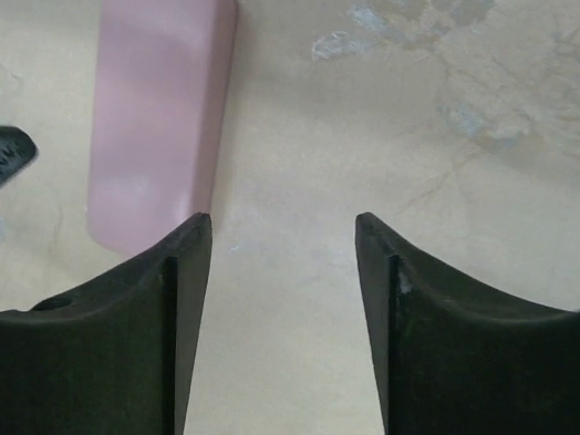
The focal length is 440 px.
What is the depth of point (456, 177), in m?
0.233
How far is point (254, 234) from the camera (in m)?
0.269
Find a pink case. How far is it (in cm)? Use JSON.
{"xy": [166, 28], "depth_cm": 22.6}
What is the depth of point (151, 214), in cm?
25.1
